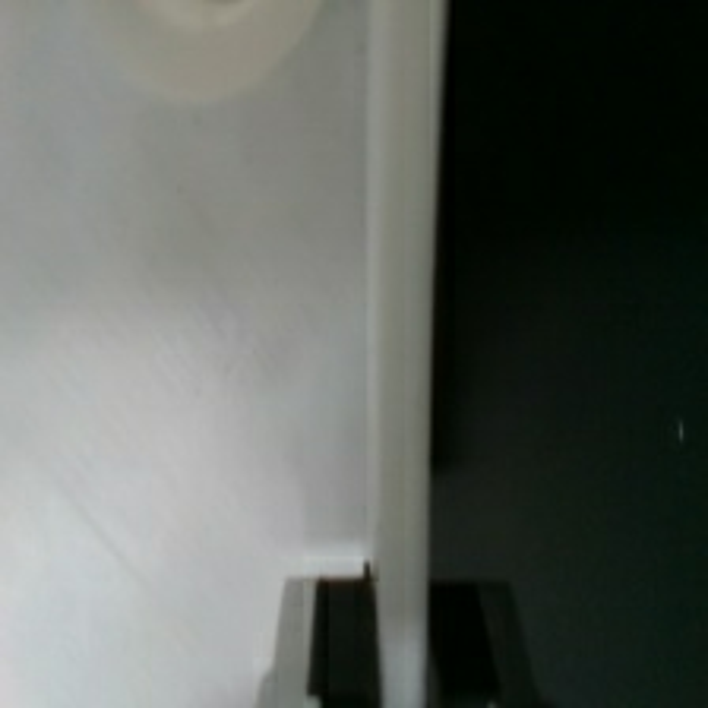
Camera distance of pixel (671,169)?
I'd say 0.093 meters.
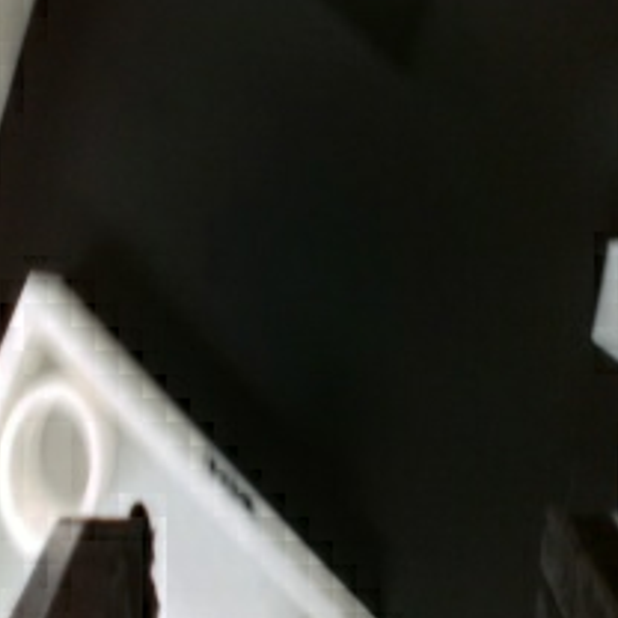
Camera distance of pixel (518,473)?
I'd say 0.251 meters.
